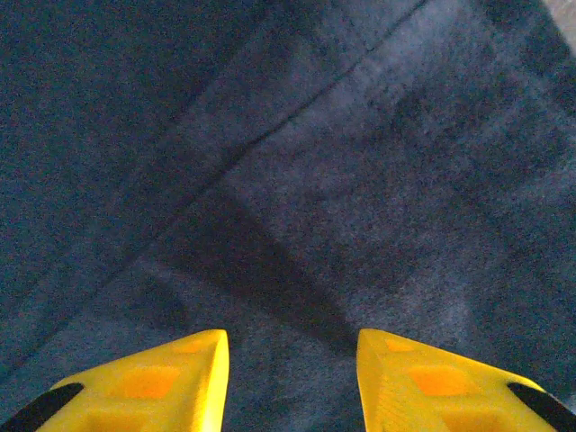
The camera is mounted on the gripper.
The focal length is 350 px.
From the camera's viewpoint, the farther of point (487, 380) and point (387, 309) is point (387, 309).
